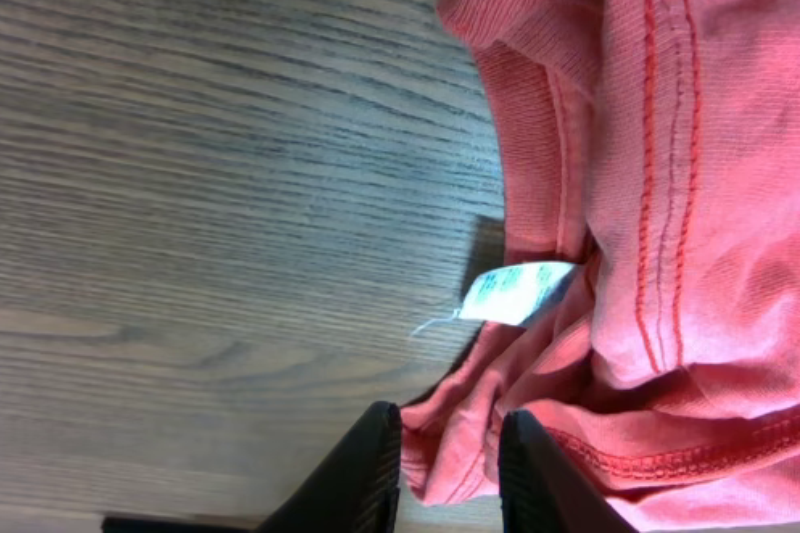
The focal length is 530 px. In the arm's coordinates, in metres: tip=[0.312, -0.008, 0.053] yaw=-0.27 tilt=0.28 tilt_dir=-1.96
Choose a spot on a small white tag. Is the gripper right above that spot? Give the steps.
Small white tag: pixel (514, 290)
Where the gripper would land: (459, 213)
Gap right in the image ≈ 0.016 m
Gap up in the image ≈ -0.026 m
Image right, in the arm's axes = (cos(yaw), sin(yaw)) = (cos(-0.27), sin(-0.27)) = (0.964, -0.267)
Image up, in the arm's axes = (-sin(yaw), cos(yaw)) = (0.267, 0.964)
Move = gap right × image right + gap up × image up = 0.016 × (0.964, -0.267) + (-0.026) × (0.267, 0.964) = (0.008, -0.029) m
Goal = tip + move = (0.312, -0.008) + (0.008, -0.029) = (0.320, -0.037) m
Length of the move = √(0.008² + (-0.029)²) = 0.030 m
Lined up (within 0.02 m)? 0.030 ≥ 0.02, so no
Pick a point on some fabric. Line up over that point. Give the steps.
Fabric: pixel (726, 90)
Where the gripper would land: (459, 213)
Gap right in the image ≈ 0.046 m
Gap up in the image ≈ 0.049 m
Image right, in the arm's axes = (cos(yaw), sin(yaw)) = (cos(-0.27), sin(-0.27)) = (0.964, -0.267)
Image up, in the arm's axes = (-sin(yaw), cos(yaw)) = (0.267, 0.964)
Move = gap right × image right + gap up × image up = 0.046 × (0.964, -0.267) + 0.049 × (0.267, 0.964) = (0.057, 0.035) m
Goal = tip + move = (0.312, -0.008) + (0.057, 0.035) = (0.369, 0.027) m
Length of the move = √(0.057² + 0.035²) = 0.067 m
Lined up to begin with (within 0.02 m)? 0.067 ≥ 0.02, so no
